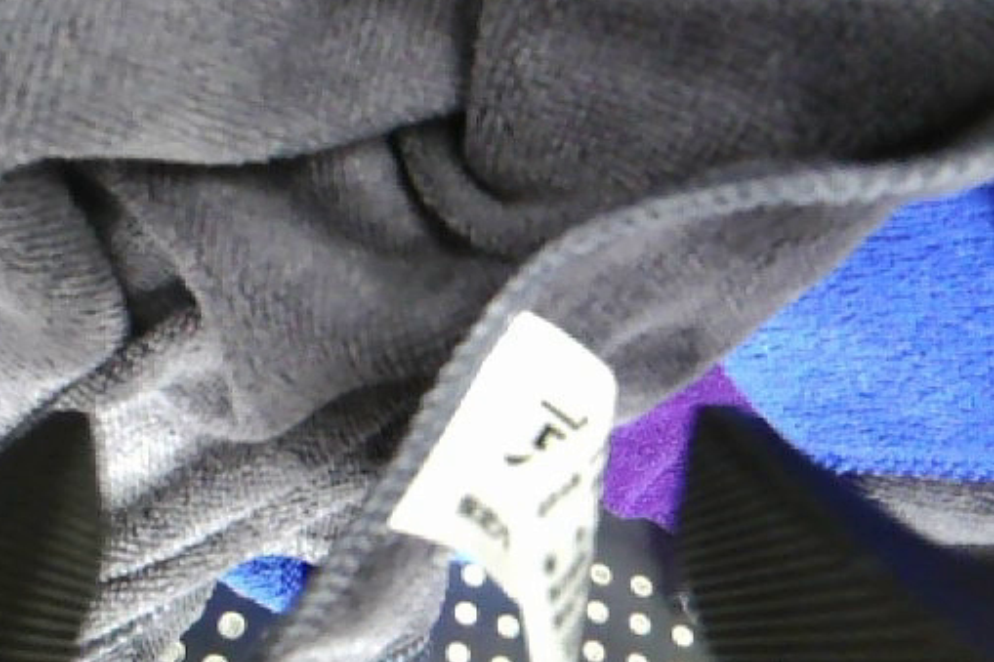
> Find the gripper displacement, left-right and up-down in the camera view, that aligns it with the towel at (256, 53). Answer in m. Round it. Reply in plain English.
The offset is 0.01 metres to the left and 0.05 metres up.
